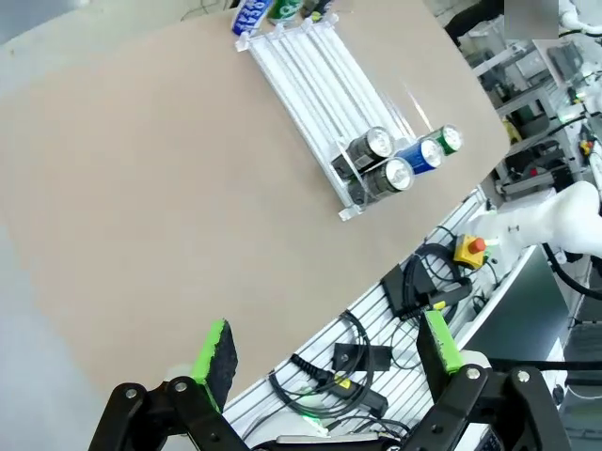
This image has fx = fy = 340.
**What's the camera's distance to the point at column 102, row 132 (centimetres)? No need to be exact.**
44 centimetres

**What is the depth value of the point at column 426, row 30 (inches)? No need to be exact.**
32 inches

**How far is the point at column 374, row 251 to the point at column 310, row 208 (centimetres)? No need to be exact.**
14 centimetres

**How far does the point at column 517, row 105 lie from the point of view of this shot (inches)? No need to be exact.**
70 inches

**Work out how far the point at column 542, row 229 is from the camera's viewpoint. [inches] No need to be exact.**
29 inches

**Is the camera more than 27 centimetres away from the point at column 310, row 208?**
Yes

